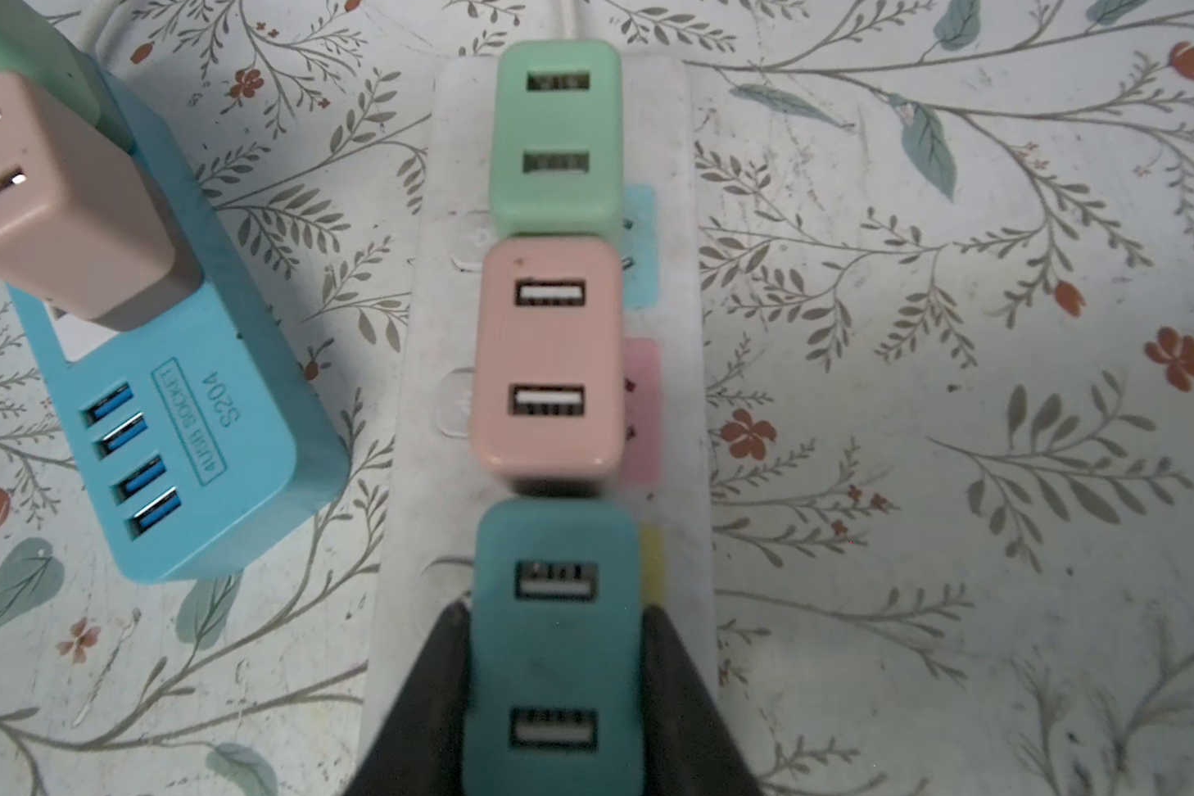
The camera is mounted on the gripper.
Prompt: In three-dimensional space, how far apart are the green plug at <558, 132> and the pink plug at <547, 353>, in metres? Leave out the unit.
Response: 0.041

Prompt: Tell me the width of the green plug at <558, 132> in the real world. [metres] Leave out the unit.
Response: 0.025

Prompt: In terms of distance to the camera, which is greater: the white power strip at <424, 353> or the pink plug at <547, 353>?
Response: white power strip

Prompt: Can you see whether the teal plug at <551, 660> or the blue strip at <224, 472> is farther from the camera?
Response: blue strip

